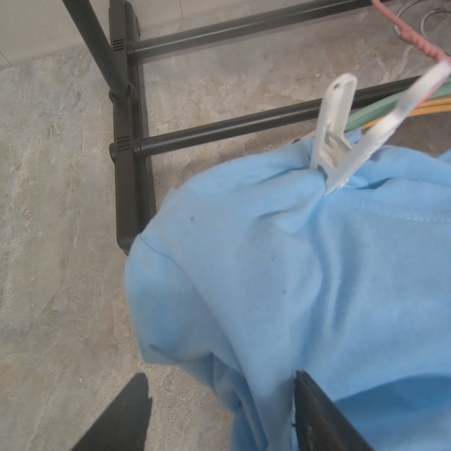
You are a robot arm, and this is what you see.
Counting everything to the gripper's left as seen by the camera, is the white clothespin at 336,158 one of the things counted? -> no
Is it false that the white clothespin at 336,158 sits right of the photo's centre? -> no
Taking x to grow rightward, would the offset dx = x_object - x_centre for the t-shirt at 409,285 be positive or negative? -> positive
